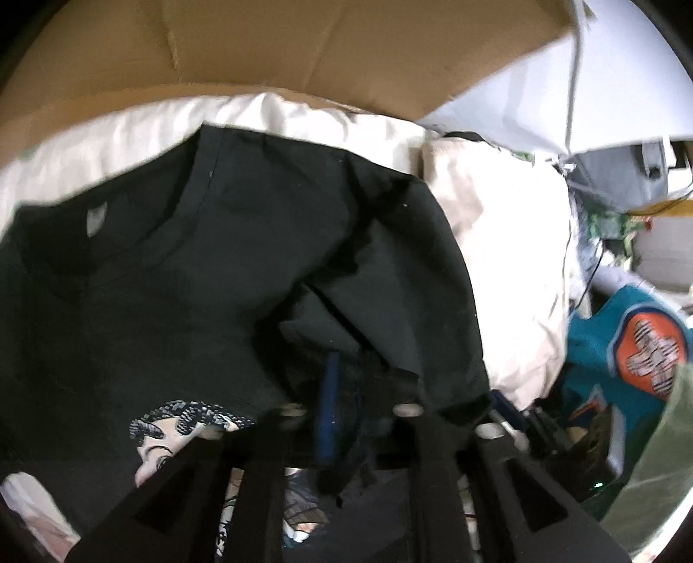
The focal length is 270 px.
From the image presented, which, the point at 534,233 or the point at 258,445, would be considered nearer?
the point at 258,445

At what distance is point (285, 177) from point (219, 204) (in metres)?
0.050

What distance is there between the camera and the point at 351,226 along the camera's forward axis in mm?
185

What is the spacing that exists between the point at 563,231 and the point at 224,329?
342 millimetres

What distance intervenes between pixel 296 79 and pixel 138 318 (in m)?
0.231

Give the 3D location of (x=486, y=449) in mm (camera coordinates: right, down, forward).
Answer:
(39, 44, 56)

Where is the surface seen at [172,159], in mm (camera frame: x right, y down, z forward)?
(-128, -96, 149)

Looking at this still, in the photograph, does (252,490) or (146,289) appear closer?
(252,490)

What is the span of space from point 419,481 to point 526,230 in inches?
8.90

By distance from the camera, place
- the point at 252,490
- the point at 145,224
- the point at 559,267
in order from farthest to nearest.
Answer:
the point at 559,267 → the point at 145,224 → the point at 252,490

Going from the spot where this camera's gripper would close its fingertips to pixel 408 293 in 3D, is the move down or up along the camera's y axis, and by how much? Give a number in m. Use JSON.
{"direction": "up", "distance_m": 0.032}

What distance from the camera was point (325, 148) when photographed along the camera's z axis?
17.4 centimetres

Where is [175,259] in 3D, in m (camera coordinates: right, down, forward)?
(-0.118, -0.021, 0.158)

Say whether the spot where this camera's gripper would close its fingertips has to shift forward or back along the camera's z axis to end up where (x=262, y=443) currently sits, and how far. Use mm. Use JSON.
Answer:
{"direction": "back", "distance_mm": 68}

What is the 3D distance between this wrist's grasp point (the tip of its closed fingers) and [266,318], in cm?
7.6

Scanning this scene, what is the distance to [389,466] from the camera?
0.065 metres

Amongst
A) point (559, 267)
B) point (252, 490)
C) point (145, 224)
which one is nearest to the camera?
point (252, 490)

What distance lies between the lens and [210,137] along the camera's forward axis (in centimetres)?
14.9

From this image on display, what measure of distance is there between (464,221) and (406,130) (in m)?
0.099

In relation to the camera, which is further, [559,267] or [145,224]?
[559,267]

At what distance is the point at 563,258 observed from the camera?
0.729 ft

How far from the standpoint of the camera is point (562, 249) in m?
0.219

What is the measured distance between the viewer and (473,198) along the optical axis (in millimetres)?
179

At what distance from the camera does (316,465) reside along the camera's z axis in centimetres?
6.3

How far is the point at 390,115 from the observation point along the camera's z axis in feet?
0.687

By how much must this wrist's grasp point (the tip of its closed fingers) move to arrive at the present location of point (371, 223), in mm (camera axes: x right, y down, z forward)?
(18, -80, 46)

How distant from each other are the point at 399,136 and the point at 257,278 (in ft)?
0.547
